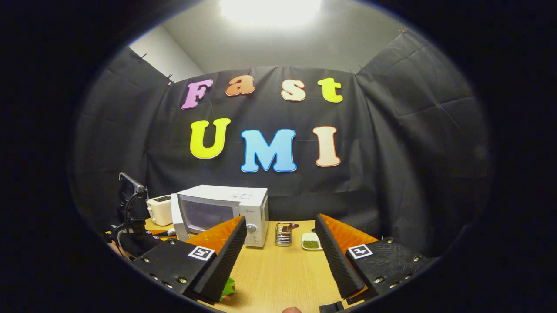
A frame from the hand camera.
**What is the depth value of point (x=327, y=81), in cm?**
93.5 centimeters

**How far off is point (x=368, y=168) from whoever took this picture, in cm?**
81.0 centimeters

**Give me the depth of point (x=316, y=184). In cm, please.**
83.4 centimeters

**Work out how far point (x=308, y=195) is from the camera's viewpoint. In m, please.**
0.828 meters

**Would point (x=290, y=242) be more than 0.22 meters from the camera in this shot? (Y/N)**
Y

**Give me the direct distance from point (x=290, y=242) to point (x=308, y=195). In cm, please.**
39.0 centimeters

